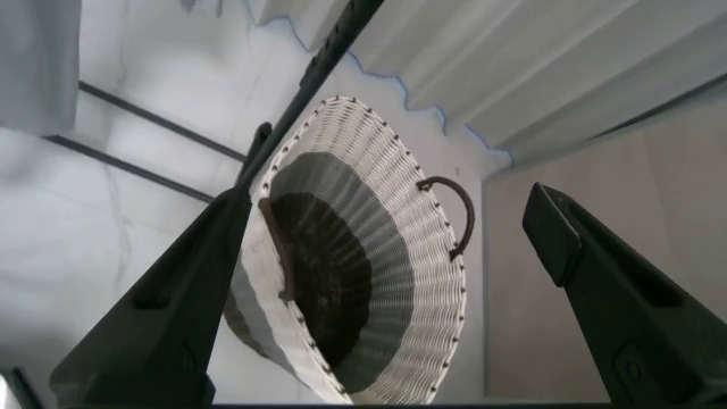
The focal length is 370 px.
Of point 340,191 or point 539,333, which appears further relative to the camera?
point 539,333

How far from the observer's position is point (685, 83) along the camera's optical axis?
1.121m

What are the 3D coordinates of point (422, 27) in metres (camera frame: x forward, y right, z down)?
(1.144, 0.188, -0.542)

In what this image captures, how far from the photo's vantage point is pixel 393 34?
1.168 m

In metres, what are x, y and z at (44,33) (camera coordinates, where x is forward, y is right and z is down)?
(0.448, -0.392, -0.207)

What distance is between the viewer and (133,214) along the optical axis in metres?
0.823

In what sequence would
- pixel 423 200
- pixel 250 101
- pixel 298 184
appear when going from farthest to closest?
1. pixel 250 101
2. pixel 298 184
3. pixel 423 200

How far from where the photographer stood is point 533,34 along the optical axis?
3.474 ft

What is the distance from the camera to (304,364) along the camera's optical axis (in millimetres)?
514

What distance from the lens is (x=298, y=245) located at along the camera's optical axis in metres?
0.975

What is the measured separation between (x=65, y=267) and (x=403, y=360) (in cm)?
69.8

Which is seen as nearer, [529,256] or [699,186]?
[699,186]

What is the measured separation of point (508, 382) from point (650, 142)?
85.4 cm

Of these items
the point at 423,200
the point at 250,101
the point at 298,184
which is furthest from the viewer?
the point at 250,101

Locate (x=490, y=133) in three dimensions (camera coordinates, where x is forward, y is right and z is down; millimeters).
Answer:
(1509, 528, -280)

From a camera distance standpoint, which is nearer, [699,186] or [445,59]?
[699,186]

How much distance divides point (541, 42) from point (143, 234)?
1184 mm

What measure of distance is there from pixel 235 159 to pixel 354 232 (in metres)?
0.383

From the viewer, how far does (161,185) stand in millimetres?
869

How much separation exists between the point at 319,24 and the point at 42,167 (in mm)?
809

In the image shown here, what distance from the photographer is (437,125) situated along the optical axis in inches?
58.80

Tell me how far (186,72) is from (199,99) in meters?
0.088

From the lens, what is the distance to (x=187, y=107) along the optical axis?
0.965 metres
